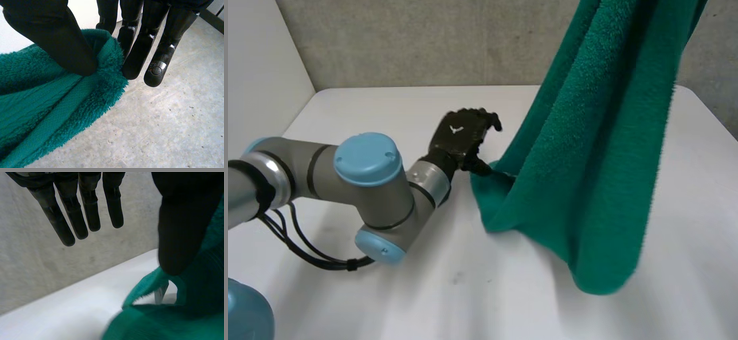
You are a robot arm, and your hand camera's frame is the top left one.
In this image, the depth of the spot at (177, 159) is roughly 681 mm.
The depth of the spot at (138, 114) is 778 mm.
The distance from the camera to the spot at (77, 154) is 670 mm.
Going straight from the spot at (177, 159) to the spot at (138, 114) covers 286 mm.
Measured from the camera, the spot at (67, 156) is 663 mm away.
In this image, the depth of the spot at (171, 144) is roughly 713 mm.
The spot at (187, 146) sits 711 mm from the camera.
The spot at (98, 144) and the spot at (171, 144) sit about 380 mm from each other.
